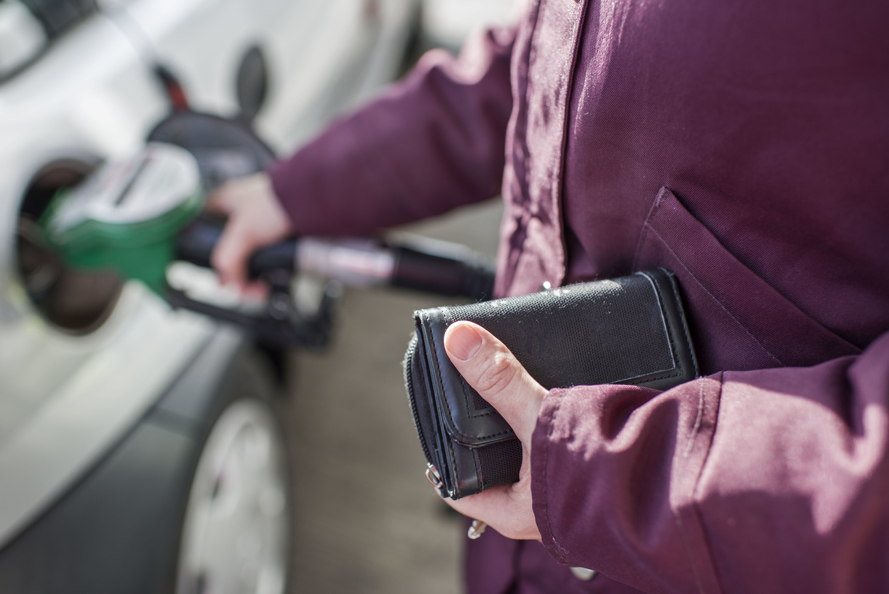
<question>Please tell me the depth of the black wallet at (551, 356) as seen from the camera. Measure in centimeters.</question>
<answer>36.4</answer>
